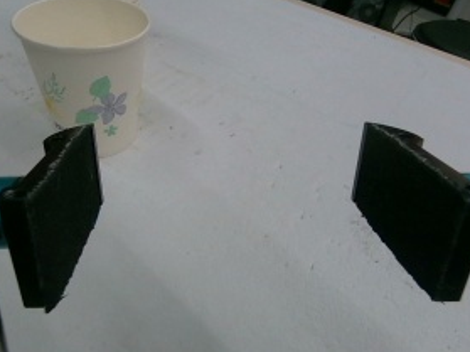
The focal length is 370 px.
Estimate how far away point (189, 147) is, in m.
0.25
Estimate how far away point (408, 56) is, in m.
0.38
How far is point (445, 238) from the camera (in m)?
0.07
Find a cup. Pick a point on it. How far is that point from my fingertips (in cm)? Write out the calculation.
Where the fingertips would meet: pixel (227, 187), depth: about 11.2 cm
Cup: pixel (81, 32), depth: about 23.1 cm
Ahead = object depth - fingertip depth = 23.1 - 11.2 = 11.9 cm
Right of the fingertips: about -8.3 cm
Down from the fingertips: about -9.1 cm
Straight-line distance = sqrt(ahead^2 + right^2 + down^2) = sqrt(11.9^2 + (-8.3)^2 + (-9.1)^2) = 17.1 cm
